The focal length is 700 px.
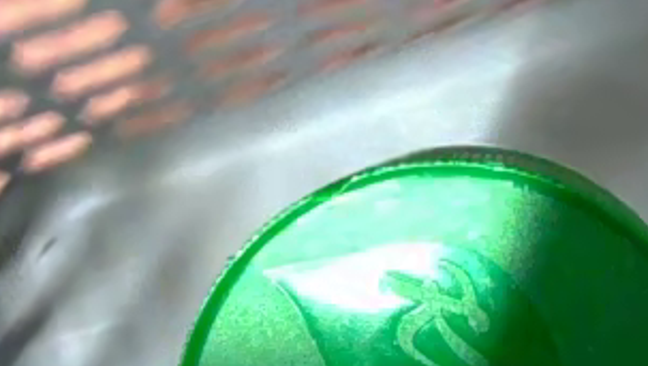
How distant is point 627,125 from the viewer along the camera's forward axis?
11.02 inches

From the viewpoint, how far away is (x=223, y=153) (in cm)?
29.0

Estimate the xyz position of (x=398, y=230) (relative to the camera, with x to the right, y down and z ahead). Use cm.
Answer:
(0.8, 0.5, 7.6)

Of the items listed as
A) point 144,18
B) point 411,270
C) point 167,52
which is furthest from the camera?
point 167,52

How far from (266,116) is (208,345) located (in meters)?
0.210

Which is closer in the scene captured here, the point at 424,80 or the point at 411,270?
the point at 411,270

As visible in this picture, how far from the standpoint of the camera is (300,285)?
0.079m

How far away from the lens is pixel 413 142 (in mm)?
286

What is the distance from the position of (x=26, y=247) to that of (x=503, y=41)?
20.4 cm

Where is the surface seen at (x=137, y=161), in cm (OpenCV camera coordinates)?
(-7.0, -0.8, 28.5)

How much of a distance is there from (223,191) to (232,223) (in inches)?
0.53

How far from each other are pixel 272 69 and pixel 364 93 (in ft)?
0.171

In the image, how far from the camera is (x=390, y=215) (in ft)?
0.252

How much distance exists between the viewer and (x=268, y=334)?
8.0 centimetres

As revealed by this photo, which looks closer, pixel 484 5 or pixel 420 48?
pixel 484 5

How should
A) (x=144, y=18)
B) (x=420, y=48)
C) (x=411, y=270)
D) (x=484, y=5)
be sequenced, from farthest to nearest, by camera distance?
(x=420, y=48), (x=484, y=5), (x=144, y=18), (x=411, y=270)

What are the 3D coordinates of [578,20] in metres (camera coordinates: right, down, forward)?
(0.107, -0.069, 0.282)

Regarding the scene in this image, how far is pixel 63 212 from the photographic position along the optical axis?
28.7cm

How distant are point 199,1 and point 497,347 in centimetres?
14.0

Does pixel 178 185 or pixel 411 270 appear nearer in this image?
pixel 411 270

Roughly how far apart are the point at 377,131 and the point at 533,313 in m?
0.219

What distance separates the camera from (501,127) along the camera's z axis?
0.285 metres

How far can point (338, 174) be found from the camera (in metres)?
0.286
